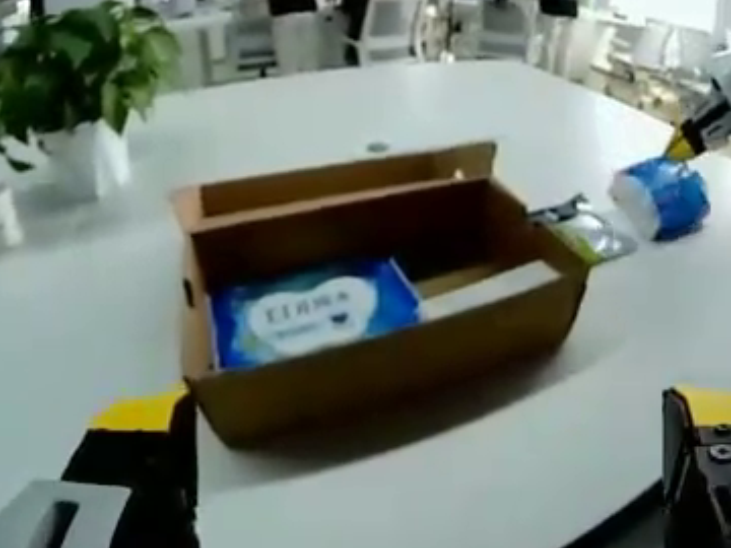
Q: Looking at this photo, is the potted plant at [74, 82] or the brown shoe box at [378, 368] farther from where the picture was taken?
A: the potted plant
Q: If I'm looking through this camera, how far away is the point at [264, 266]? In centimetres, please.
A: 38.1 centimetres
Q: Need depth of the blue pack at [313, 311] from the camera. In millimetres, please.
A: 359 millimetres
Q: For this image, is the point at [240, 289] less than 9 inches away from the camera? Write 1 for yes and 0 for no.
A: 0
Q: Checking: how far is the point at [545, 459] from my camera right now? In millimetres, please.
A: 266 millimetres
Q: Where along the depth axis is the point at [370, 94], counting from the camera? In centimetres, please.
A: 91.4 centimetres
